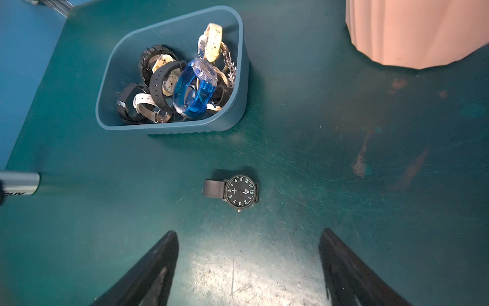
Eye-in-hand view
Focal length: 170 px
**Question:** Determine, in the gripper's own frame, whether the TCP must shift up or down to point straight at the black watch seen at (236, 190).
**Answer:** In gripper coordinates, pointing straight at the black watch seen at (236, 190) requires the gripper to move down.

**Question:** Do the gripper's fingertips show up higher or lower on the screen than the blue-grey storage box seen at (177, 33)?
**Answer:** In the shot, the gripper's fingertips appear lower than the blue-grey storage box seen at (177, 33).

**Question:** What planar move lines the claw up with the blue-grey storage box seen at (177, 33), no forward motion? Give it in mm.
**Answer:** 111 mm to the left and 117 mm up, then it's aligned.

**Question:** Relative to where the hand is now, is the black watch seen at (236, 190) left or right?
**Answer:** The answer is left.

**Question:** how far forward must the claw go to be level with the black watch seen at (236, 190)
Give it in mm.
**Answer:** It's 111 mm.

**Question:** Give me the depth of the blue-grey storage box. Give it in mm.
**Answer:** Roughly 279 mm from the viewpoint.

